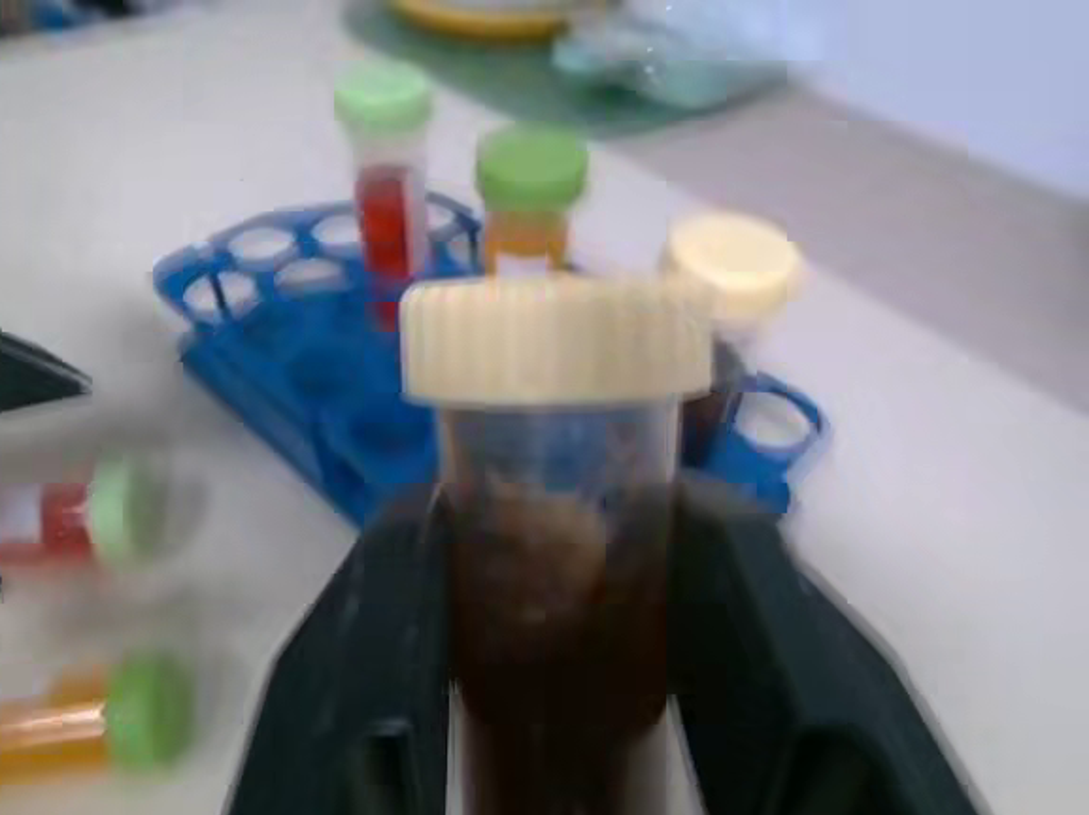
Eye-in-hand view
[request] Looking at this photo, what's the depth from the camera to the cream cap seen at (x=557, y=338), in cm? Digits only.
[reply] 7.2
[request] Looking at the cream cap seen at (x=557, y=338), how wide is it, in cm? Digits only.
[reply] 1.3
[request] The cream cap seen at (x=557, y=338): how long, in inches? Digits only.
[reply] 1.3
